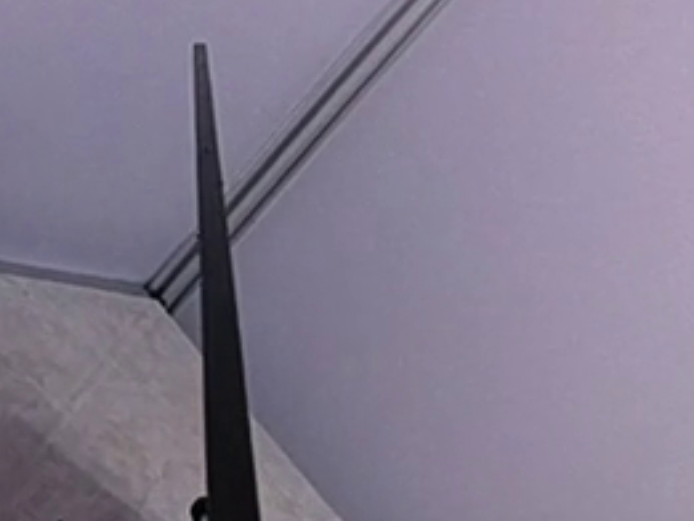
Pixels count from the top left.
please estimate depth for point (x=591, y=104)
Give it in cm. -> Around 81.2 cm
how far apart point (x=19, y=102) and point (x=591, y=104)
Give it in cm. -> Around 48.4 cm
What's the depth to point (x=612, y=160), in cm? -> Around 79.9 cm
